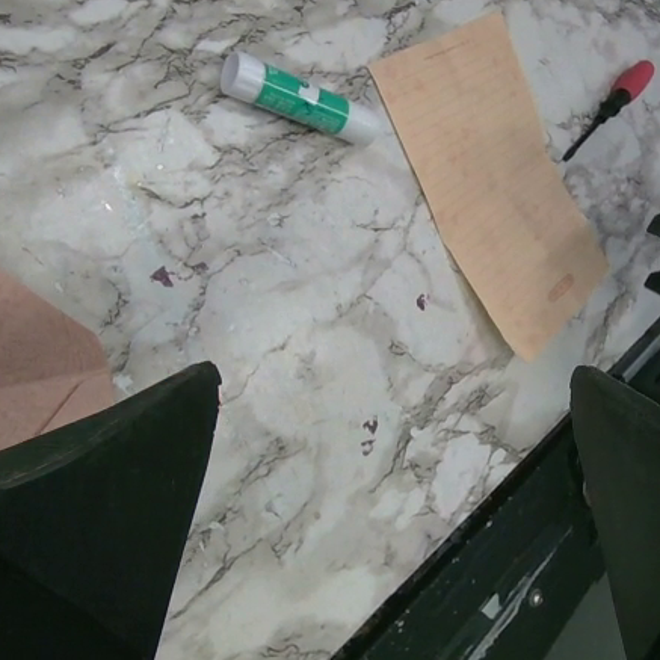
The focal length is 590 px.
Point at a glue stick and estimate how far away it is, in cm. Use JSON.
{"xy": [249, 79], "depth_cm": 26.3}
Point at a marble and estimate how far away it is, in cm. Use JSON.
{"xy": [201, 228], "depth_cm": 26.3}
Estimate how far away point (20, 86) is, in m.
0.22
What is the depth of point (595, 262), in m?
0.50
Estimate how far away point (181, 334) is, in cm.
25.5
